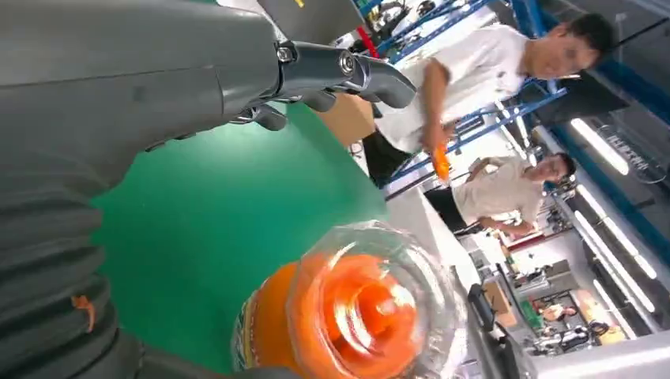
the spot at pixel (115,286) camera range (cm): 29
